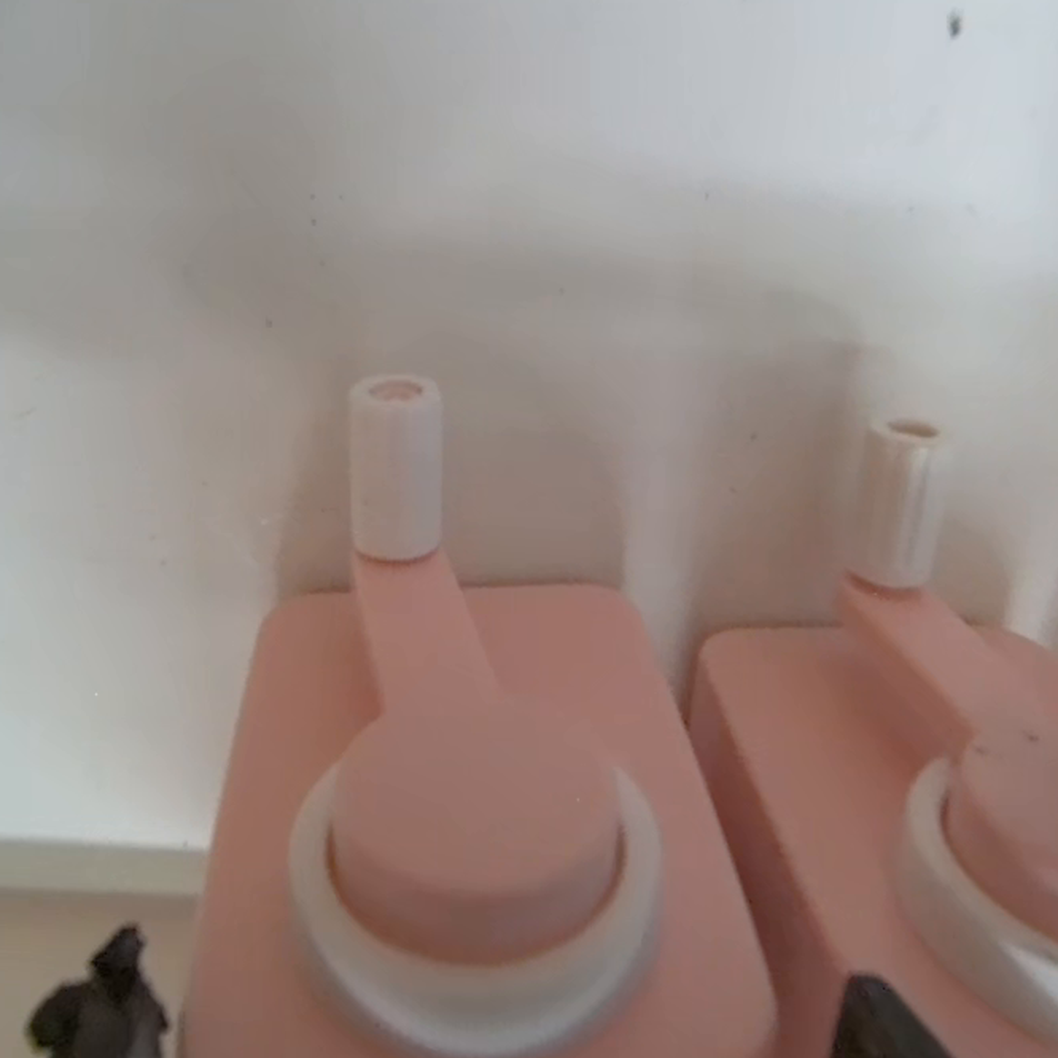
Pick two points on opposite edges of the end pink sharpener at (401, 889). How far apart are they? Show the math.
Real size ≈ 5.1 cm
Edge pixels: (204, 889), (739, 889)
Size in the image = 739 − 204 = 535 px
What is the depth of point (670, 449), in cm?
15.3
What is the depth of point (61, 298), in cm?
14.2
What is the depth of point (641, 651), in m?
0.141
